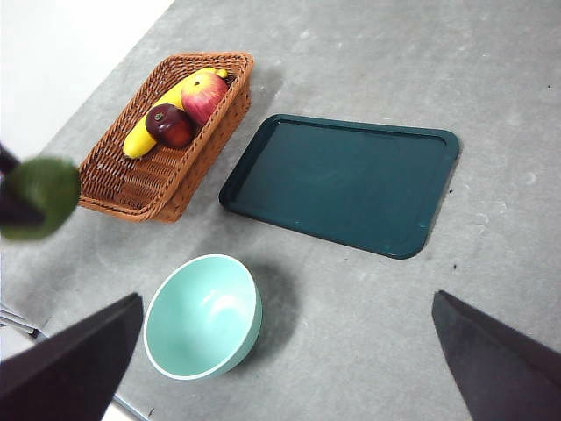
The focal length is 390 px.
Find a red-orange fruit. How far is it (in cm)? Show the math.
Location: (202, 96)
Edge pixels: (187, 113), (218, 75)
Apparent span = √((218 − 187)² + (113 − 75)²) = 49 px
Real span ≈ 6.8 cm
Depth = focal length × real span ÷ apparent span = 390 × 6.8 ÷ 49 = 54.1 cm
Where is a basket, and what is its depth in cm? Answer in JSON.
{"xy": [132, 180], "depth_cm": 59.8}
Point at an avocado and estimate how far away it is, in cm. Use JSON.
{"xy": [38, 197], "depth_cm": 28.4}
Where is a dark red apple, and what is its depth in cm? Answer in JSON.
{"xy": [169, 124], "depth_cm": 54.8}
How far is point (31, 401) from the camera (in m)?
0.077
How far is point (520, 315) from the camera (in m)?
0.327
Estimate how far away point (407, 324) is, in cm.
35.5
